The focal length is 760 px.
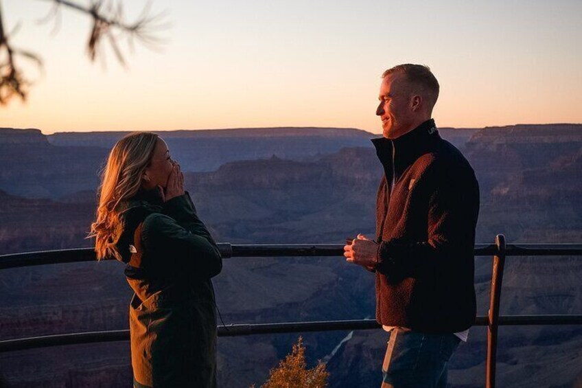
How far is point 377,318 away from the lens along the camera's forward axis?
2619 millimetres

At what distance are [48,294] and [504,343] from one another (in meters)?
29.0

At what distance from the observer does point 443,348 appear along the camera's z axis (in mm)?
2490

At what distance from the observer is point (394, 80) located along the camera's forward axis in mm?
2602

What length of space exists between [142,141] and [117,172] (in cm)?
13

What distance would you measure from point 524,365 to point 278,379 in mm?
37969

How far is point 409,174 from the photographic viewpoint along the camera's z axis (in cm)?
254

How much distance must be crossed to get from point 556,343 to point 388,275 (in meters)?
50.6

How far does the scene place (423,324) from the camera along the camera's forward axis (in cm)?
245

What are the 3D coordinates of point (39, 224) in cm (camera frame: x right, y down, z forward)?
(-1923, 236, 5788)

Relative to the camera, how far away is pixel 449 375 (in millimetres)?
43250

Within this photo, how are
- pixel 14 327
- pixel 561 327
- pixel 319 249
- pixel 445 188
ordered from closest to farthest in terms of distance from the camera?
pixel 445 188 → pixel 319 249 → pixel 14 327 → pixel 561 327

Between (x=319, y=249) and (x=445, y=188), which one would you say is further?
(x=319, y=249)

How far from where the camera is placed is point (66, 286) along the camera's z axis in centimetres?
4772

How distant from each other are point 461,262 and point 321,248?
35.4 inches

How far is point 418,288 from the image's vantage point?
2.45 meters

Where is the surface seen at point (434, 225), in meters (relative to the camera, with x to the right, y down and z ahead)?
(0.46, 0.10, 2.42)

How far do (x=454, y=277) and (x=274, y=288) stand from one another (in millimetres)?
61386

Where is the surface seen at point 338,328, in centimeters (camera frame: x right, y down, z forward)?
(21, 59, 334)

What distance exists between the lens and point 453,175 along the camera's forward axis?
8.00ft

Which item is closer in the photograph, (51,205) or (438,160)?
(438,160)

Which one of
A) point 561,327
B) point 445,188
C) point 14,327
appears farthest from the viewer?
point 561,327

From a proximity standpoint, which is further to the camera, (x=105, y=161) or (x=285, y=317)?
(x=285, y=317)
